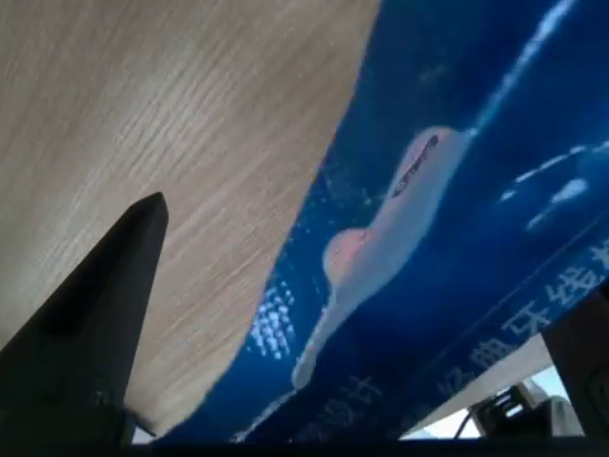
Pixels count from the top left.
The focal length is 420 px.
- Is the spot at pixel 113,259 nearer to the camera than the spot at pixel 132,109, or the other way round?
- the spot at pixel 113,259
- Depth reading at the spot at pixel 251,123, in millimetres?
- 202 millimeters
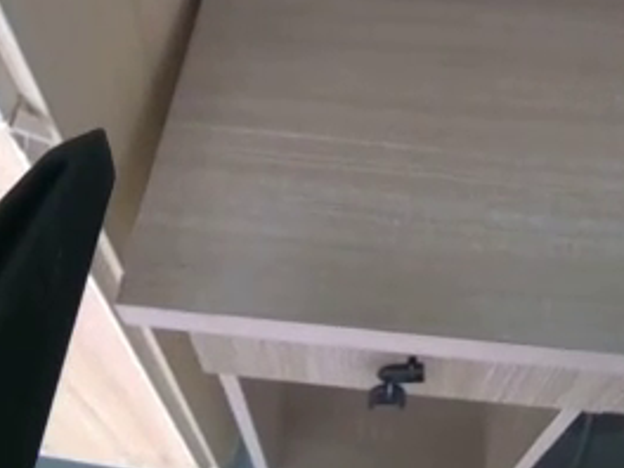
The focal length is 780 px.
- Is the spot at pixel 549,8 nearer to the camera than the spot at pixel 1,306, or the other way round?
- the spot at pixel 1,306
- Depth reading at the spot at pixel 372,341, in millimetres?
- 421 millimeters
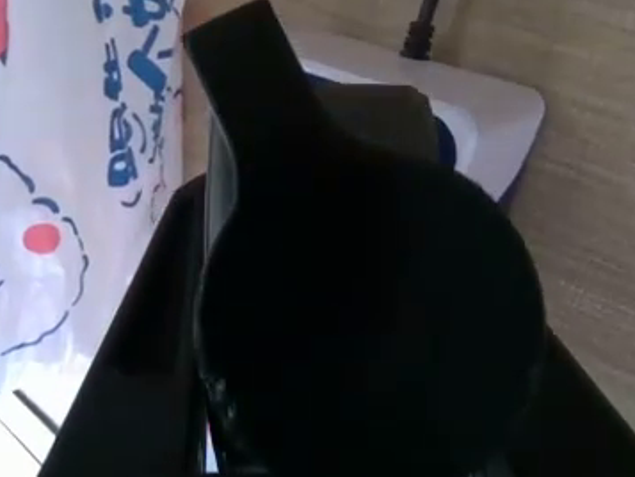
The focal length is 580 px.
- Depth reading at the spot at pixel 223,2, in millimetres?
- 267 millimeters
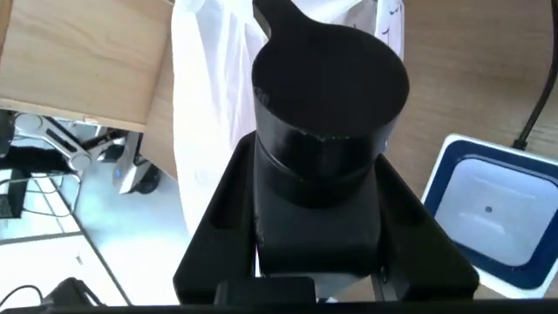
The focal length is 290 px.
- Depth reading at the spot at pixel 77,221, in millimetres?
- 2554 millimeters
